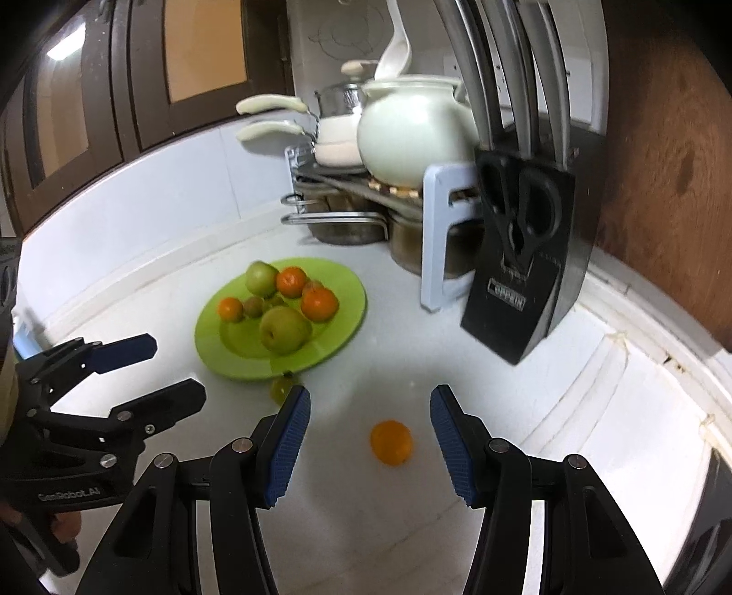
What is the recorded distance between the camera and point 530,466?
63 millimetres

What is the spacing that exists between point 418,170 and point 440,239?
7.5 cm

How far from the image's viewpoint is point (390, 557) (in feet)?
0.47

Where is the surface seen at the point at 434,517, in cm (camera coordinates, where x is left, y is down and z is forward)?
(-4.8, 15.0, 16.5)

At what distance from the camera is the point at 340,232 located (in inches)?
17.83

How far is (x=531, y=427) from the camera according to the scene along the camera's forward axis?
0.688 ft

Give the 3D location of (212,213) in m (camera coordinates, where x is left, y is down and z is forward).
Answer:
(0.321, -0.205, 0.486)

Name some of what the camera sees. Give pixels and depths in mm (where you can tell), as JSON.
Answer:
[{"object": "small green fruit", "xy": [281, 388]}, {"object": "green plate", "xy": [338, 316], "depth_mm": 319}, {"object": "loose orange", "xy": [391, 442], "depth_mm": 192}, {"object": "black knife block", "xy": [503, 324], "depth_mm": 256}]

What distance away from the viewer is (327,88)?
34.4 centimetres

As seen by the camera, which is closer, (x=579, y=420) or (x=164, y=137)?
(x=579, y=420)

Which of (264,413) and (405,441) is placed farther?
(264,413)

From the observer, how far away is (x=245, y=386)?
26.7 centimetres

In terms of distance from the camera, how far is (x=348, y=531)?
0.16 meters

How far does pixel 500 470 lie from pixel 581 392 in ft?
0.81

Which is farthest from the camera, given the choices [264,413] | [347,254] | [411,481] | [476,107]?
[347,254]

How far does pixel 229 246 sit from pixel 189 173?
0.18 meters

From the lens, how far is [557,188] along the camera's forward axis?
0.445ft

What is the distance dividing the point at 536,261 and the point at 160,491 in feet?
0.88
